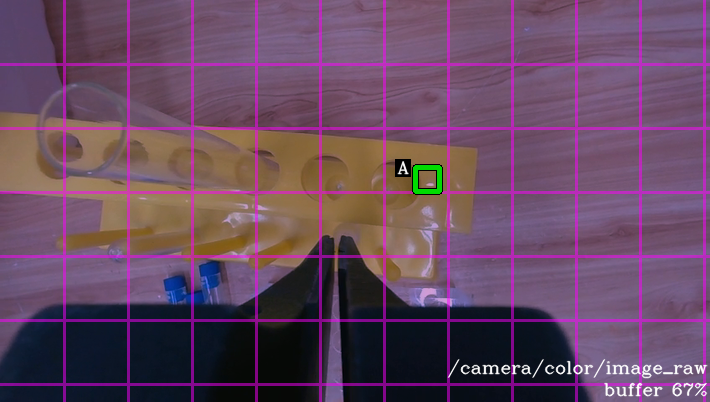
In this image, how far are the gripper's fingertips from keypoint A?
50 mm
